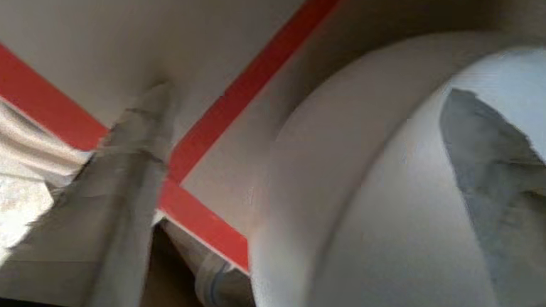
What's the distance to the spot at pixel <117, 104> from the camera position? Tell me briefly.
117 mm.
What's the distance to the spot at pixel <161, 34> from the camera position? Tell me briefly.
117 mm.
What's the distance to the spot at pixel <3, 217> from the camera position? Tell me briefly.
587 mm.
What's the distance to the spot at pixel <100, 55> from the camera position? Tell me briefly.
110 mm.
